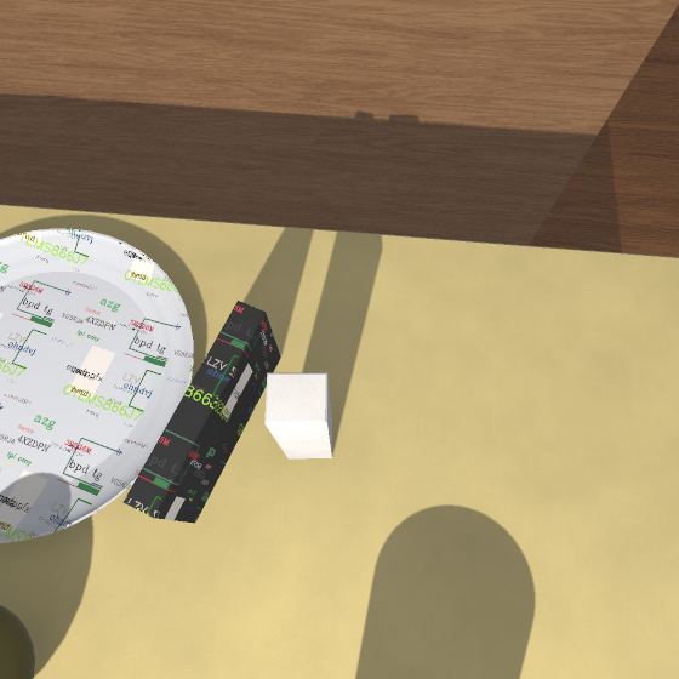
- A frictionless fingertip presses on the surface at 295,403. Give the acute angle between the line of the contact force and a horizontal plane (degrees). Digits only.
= 90
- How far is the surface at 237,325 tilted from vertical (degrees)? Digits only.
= 90
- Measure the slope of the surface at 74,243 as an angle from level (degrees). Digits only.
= 25
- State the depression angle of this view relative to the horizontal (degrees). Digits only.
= 69
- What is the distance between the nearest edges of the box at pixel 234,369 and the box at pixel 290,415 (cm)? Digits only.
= 2.1
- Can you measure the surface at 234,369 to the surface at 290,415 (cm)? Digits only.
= 4.8
